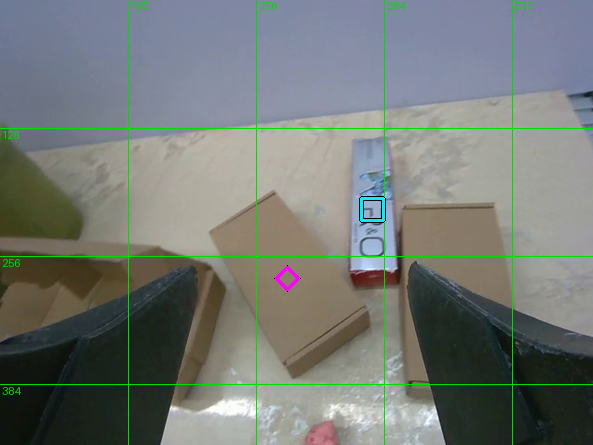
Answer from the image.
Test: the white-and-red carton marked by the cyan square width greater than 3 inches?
no

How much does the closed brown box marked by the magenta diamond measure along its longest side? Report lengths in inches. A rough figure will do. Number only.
7

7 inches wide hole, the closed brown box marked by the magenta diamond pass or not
yes

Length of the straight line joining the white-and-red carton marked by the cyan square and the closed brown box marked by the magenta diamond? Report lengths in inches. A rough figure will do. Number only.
5

